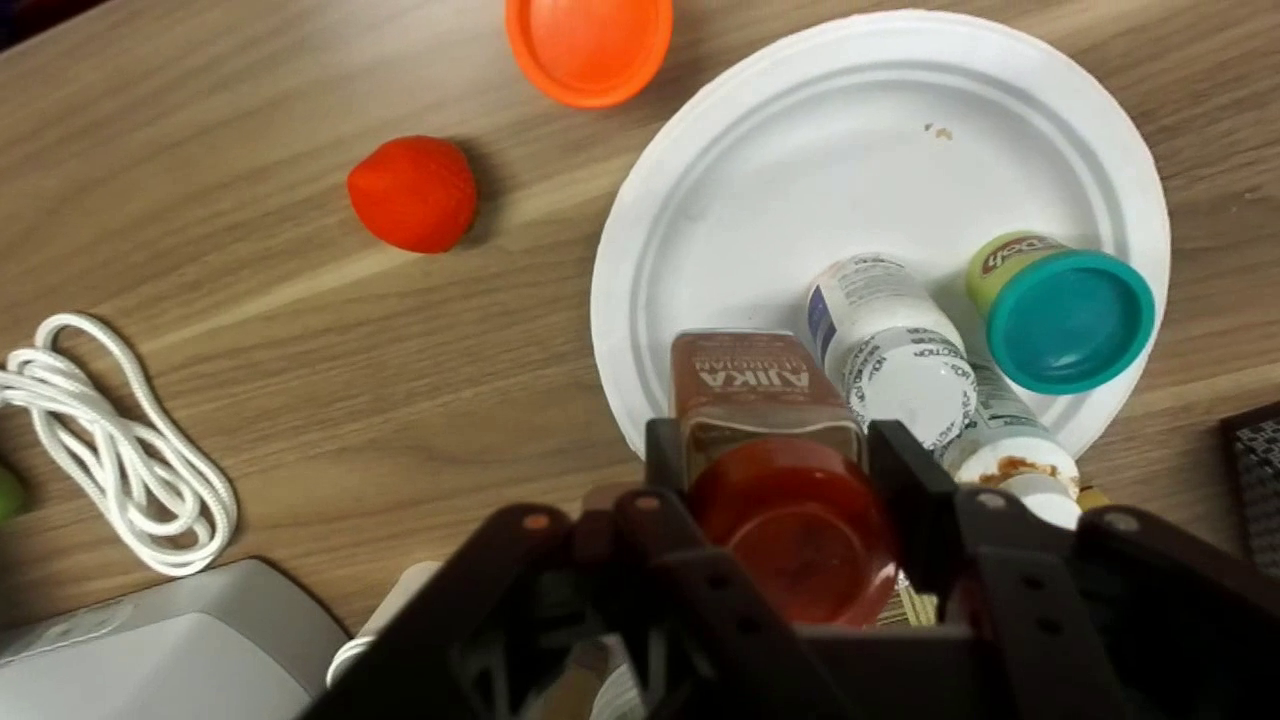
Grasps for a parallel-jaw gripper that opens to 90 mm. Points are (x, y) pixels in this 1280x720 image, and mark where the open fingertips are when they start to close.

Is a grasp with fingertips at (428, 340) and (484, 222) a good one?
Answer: No

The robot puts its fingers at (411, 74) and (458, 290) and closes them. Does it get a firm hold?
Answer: Yes

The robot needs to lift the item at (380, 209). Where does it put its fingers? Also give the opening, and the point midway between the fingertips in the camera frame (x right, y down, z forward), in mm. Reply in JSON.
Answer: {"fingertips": [[384, 111], [478, 261]], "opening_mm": 65, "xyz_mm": [-82, -68, 287]}

